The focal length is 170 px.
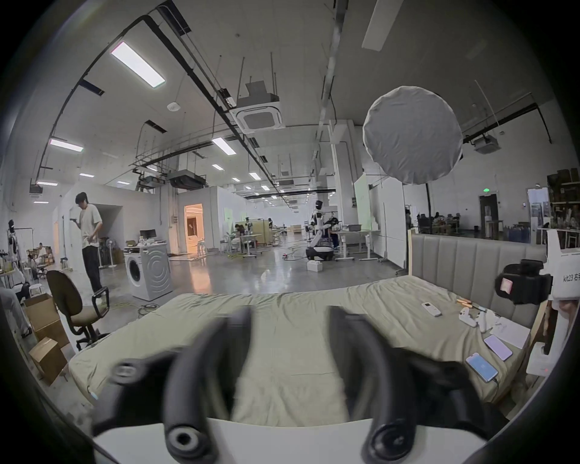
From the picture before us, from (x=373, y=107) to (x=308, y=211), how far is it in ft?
22.47

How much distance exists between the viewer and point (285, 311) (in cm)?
93.2

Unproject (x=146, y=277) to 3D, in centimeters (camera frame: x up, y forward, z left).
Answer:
(-64.8, 188.8, 209.1)

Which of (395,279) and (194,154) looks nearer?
(395,279)

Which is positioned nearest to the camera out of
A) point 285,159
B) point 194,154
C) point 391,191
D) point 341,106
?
point 391,191

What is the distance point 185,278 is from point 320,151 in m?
7.11

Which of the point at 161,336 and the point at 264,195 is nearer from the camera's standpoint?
the point at 161,336

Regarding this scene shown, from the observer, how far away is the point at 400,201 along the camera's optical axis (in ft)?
8.57

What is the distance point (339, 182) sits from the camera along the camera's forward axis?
6.07 m

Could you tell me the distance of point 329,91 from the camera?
3368 mm

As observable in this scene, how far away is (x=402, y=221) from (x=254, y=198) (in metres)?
6.47

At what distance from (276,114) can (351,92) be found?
3204 millimetres

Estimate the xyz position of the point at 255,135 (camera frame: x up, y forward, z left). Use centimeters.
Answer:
(430.9, 677.0, 153.0)

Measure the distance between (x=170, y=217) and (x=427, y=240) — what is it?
835.0cm

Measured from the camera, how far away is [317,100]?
468.0cm

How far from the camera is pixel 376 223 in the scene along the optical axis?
3.75 m

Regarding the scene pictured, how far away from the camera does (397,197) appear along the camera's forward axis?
2.70 meters

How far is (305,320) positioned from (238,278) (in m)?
2.78

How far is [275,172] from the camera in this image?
820.3 centimetres

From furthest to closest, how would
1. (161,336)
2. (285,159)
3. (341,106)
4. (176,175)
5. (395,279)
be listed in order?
(285,159) → (176,175) → (341,106) → (395,279) → (161,336)

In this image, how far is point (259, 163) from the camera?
266.83 inches

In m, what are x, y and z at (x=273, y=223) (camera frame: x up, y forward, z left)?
(0.417, 7.822, 0.747)

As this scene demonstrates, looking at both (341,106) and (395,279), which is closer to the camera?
(395,279)
